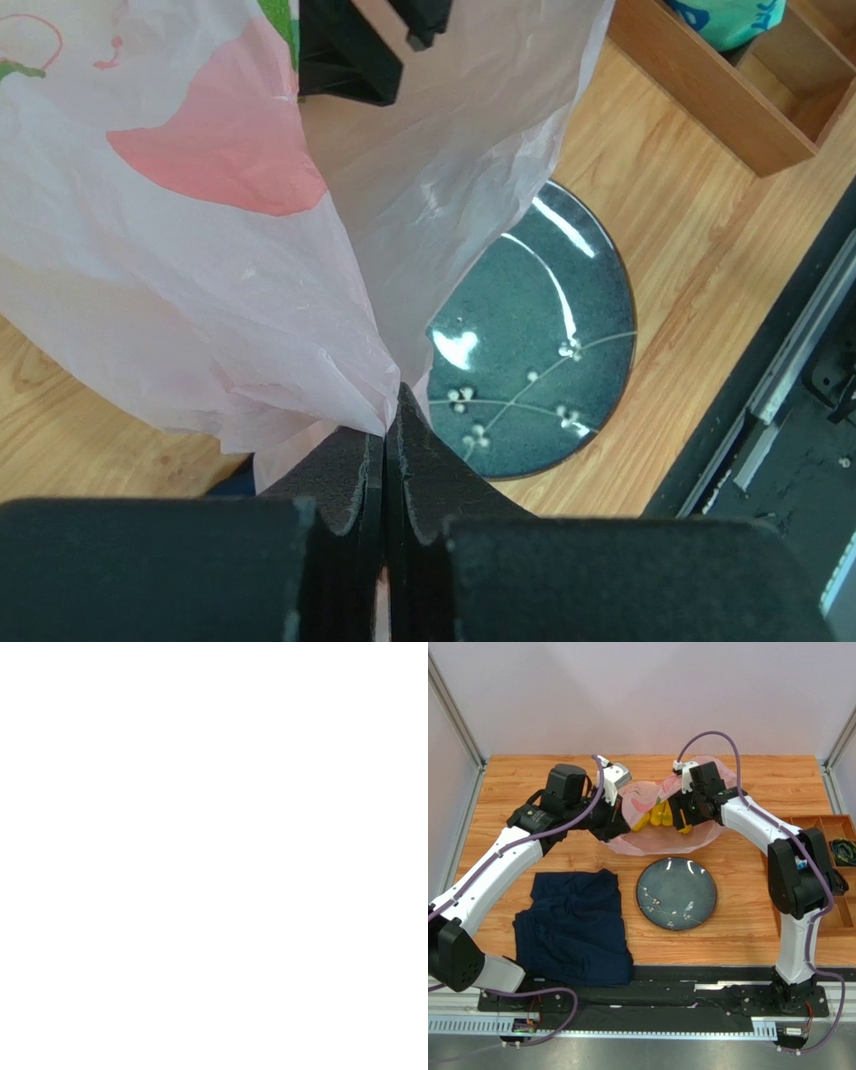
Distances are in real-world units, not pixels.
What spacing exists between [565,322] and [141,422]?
0.941ft

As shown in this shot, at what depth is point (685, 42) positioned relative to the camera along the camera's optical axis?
1.438ft

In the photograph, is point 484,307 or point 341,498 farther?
point 484,307

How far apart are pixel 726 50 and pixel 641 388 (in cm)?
27.0

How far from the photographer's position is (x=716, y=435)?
459 mm

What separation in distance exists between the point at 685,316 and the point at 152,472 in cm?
39.4

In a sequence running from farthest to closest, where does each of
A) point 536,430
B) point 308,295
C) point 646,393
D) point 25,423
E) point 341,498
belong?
point 646,393
point 536,430
point 25,423
point 308,295
point 341,498

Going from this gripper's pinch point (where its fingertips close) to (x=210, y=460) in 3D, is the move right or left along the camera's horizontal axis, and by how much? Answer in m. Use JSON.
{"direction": "left", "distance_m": 0.123}

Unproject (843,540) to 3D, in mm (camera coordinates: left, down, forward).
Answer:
(-322, 171, 466)

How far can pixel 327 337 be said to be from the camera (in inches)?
4.85

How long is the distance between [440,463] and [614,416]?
36.1 cm

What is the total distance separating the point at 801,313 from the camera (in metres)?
0.493

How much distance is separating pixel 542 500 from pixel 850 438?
269mm

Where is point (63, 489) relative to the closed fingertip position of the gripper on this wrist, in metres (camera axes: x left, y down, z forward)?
(0.202, 0.078, 0.172)

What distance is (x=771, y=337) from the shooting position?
48.2cm

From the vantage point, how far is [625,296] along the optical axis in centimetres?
41.6

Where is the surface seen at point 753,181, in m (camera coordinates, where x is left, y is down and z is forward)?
(-0.267, -0.115, 0.494)

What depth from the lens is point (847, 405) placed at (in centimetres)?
47.7

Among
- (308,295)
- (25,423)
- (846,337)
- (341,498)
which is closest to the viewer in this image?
(341,498)

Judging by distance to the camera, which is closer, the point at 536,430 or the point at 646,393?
the point at 536,430

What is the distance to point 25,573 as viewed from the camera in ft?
0.099

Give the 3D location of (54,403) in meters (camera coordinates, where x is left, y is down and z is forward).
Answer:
(0.221, 0.049, 0.325)

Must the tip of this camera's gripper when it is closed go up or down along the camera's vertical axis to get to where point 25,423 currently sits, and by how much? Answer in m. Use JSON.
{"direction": "down", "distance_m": 0.039}

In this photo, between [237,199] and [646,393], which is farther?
[646,393]

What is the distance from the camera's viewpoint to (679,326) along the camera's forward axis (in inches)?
17.93

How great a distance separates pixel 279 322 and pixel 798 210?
518 millimetres

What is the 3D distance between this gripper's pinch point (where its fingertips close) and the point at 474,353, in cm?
25.1
